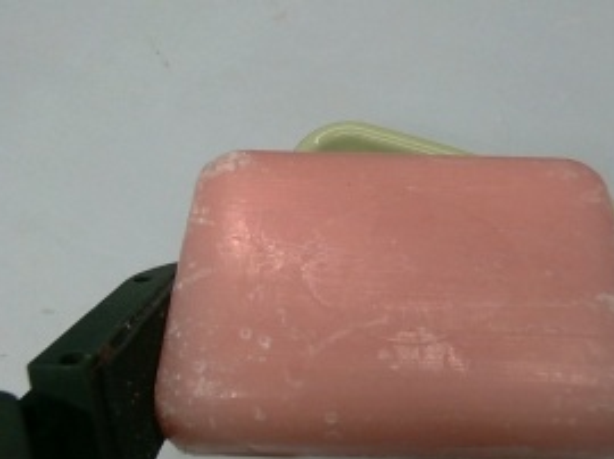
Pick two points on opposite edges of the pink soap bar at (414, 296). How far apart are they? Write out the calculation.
True span ≈ 4.9 cm
Edge pixels: (411, 455), (417, 157)
Span in the image = √((417 - 411)² + (455 - 157)²) = 298 px
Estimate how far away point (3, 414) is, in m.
0.061
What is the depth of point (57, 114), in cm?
26.5
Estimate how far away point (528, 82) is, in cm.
23.5
